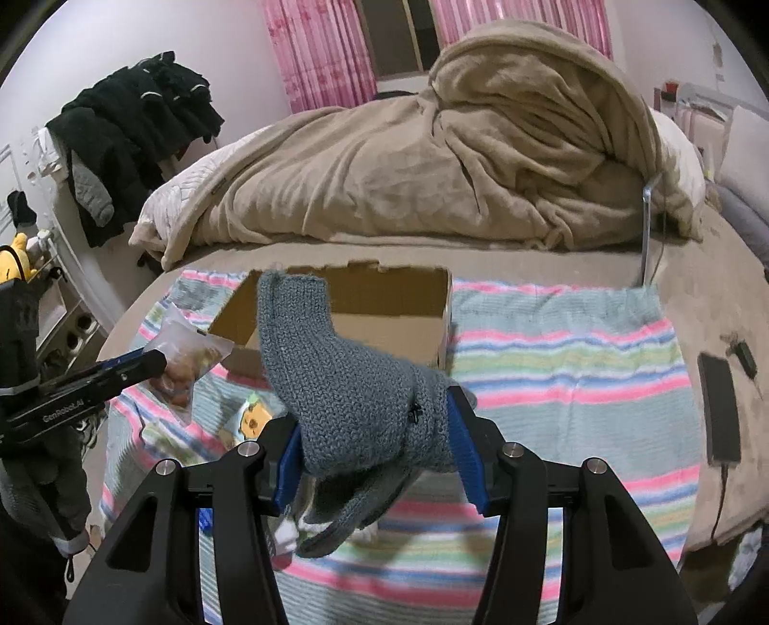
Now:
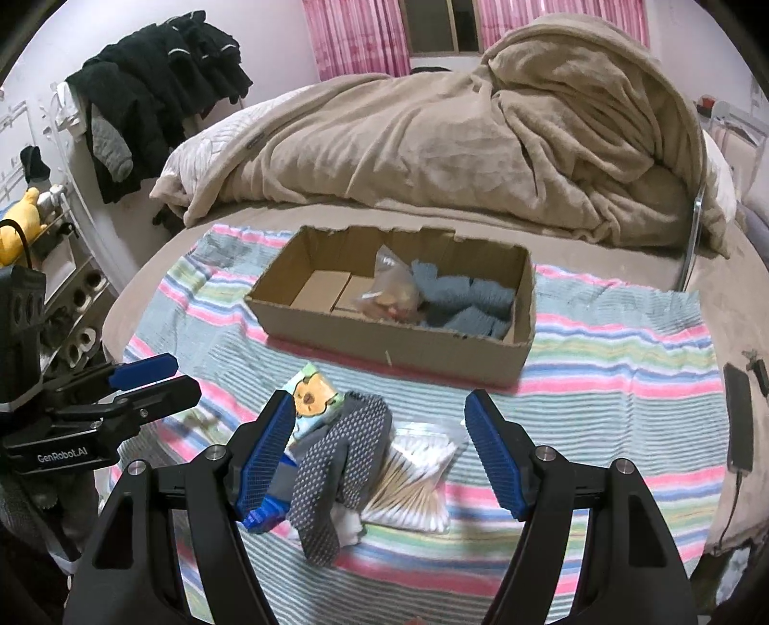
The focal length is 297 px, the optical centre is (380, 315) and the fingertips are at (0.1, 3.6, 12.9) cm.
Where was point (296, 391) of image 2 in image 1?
[243, 418]
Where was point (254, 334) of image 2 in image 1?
[217, 371]
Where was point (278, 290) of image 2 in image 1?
[233, 330]
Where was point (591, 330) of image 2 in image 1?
[530, 341]
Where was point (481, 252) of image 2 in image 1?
[407, 278]
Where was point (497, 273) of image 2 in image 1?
[424, 297]
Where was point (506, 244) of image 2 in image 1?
[427, 268]
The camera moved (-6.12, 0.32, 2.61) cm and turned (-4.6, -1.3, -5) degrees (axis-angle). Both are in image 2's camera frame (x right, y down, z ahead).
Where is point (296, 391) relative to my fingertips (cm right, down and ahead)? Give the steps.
Same point in image 1: (243, 418)
Lens distortion: too large to triangulate
Depth ≈ 22.9 cm
Right of the camera ≈ -6.8 cm
Down from the camera ≈ 6.2 cm
From the fingertips = (right, down, depth) - fingertips = (-6.8, 6.2, 22.9) - (0.1, 3.6, 12.9) = (-6.9, 2.6, 10.0) cm
Between the fingers? no
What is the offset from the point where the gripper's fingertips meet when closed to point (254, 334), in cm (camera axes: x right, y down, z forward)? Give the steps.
Same point in image 1: (217, 371)
Lens distortion: too large to triangulate
Depth ≈ 31.5 cm
Right of the camera ≈ -14.2 cm
Down from the camera ≈ 2.2 cm
From the fingertips = (right, down, depth) - fingertips = (-14.2, 2.2, 31.5) - (0.1, 3.6, 12.9) = (-14.3, -1.4, 18.6) cm
Between the fingers? no
